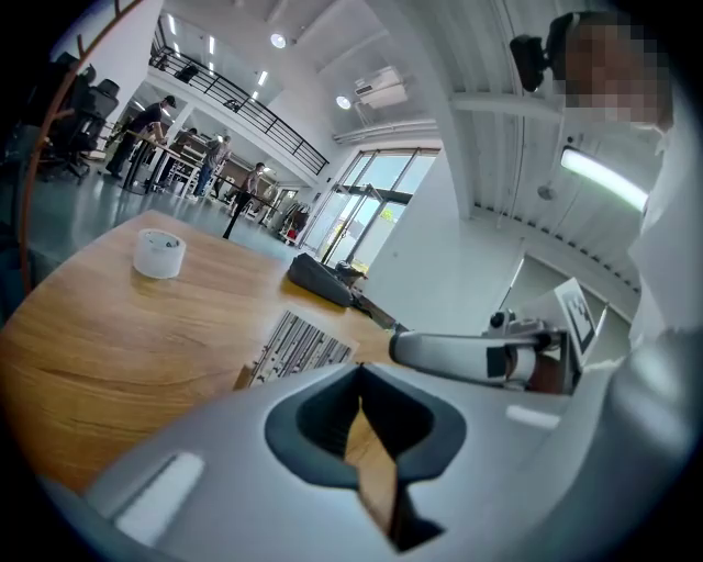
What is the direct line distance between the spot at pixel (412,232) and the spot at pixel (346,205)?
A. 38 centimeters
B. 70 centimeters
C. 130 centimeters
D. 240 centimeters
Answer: D
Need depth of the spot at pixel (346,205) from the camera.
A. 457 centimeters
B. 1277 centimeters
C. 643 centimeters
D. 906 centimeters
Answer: A
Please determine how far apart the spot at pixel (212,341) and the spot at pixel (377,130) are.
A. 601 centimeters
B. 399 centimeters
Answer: A
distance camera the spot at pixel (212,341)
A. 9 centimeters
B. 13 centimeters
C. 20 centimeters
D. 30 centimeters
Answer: C
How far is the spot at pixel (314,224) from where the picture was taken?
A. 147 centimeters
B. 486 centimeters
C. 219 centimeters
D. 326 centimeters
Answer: B
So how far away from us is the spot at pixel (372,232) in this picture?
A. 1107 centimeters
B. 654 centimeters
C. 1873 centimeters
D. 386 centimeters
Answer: D
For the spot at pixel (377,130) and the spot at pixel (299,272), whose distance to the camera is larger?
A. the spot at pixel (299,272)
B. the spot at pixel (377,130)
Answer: B
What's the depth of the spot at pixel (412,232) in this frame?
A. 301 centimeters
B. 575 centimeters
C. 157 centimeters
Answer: A
